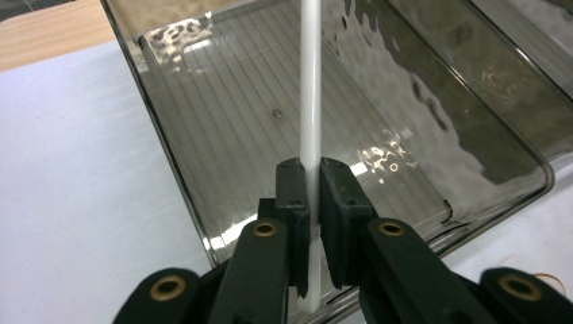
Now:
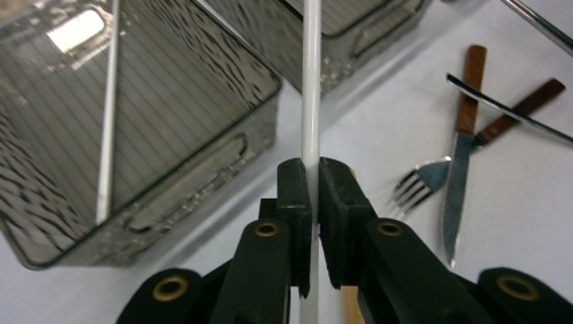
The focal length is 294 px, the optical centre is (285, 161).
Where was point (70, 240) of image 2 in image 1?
hidden
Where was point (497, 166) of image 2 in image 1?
out of view
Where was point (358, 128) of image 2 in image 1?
[552, 227]
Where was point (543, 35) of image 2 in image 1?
out of view
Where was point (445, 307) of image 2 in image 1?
on the gripper
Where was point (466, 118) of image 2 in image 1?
out of view
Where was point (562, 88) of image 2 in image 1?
out of view
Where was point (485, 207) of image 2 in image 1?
out of view
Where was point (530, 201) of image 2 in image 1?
out of view
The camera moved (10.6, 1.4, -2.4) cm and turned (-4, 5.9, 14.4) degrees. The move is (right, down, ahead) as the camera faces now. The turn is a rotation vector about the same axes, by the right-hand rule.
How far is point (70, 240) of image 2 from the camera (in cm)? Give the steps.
Match in image 1: hidden, so can't triangulate
Depth: about 16.9 cm
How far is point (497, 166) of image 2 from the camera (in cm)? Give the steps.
Match in image 1: out of view, so can't triangulate
Depth: about 23.6 cm
